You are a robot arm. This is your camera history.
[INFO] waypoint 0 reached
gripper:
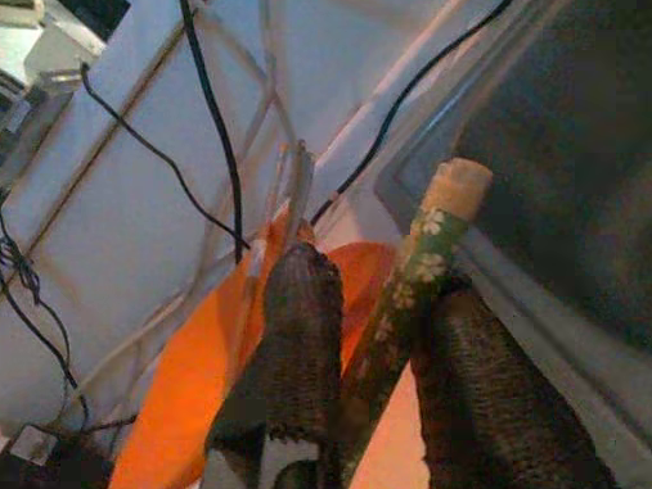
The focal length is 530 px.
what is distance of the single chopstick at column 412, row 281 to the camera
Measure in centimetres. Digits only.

9.1

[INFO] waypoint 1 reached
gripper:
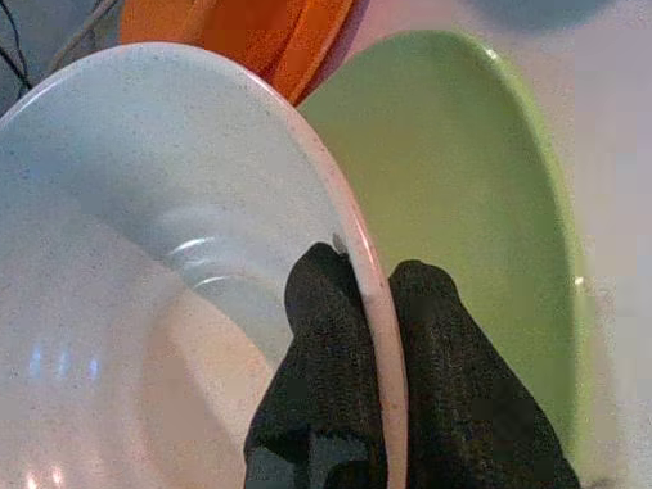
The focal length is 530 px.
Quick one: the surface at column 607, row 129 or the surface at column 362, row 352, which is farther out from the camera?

surface at column 607, row 129

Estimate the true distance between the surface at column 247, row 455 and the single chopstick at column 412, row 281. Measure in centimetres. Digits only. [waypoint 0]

4.2

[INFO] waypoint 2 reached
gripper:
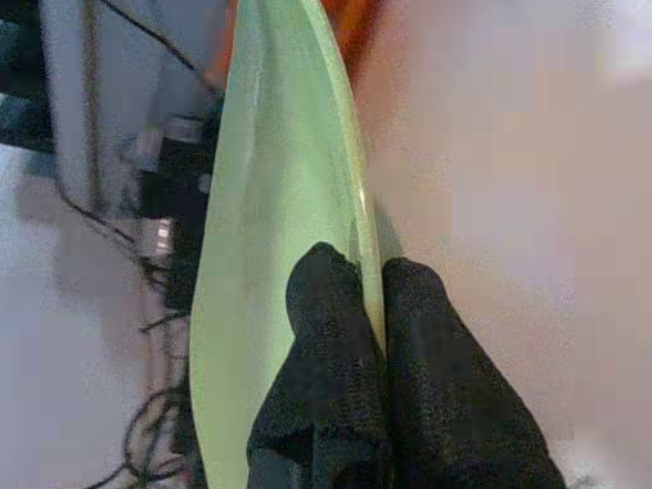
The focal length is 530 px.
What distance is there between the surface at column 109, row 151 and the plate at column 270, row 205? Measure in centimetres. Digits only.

55.2

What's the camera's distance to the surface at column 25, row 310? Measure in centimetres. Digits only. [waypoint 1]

15.8

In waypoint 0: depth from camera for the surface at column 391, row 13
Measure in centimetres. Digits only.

43.1

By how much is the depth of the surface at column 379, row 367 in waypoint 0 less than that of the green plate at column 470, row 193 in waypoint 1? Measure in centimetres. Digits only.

4.7

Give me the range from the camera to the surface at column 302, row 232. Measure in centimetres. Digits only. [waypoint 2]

15.2

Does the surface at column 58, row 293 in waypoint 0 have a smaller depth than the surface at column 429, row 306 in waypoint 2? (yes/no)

No

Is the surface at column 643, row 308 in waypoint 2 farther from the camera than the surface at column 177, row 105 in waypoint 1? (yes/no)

No

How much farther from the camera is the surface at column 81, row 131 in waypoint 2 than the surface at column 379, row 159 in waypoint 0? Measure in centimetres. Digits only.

17.5

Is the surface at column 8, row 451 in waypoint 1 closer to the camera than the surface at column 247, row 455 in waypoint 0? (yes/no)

No

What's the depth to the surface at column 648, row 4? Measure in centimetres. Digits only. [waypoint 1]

12.5

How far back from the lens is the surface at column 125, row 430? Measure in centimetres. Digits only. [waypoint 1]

15.6

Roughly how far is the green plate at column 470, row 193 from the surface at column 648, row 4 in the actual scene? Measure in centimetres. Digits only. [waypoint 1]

6.1

